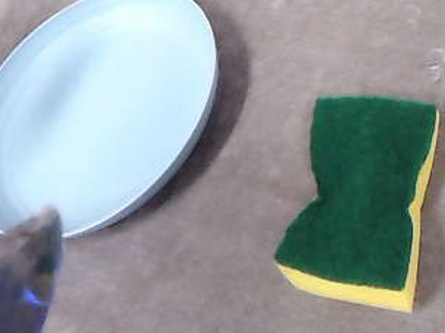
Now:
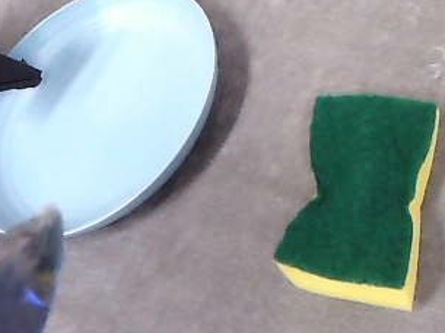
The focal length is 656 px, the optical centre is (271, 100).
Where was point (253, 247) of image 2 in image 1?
[253, 249]
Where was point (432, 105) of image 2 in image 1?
[432, 107]
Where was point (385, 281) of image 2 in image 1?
[386, 282]
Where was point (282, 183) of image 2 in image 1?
[282, 185]
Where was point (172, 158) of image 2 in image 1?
[173, 160]
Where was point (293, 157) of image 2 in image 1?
[294, 158]
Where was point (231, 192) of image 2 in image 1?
[231, 193]
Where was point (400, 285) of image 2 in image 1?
[400, 287]
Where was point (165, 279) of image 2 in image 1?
[165, 281]
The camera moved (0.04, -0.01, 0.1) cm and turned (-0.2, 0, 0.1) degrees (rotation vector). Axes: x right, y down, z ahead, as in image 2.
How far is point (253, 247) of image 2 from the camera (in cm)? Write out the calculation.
In image 1: (253, 249)
Lens distortion: small
With the camera's turn undone = (253, 249) rotated by (0.2, 0, -0.1) degrees = (253, 247)
Parallax in x = 253 - 253 = 0 px, too small to triangulate
Estimated depth: about 37.1 cm
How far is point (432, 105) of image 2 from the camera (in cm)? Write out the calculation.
In image 1: (432, 107)
Lens distortion: small
With the camera's turn undone = (432, 107) rotated by (0.2, 0, -0.1) degrees = (432, 104)
Parallax in y = 104 - 105 = -1 px, too small to triangulate
Estimated depth: about 33.3 cm
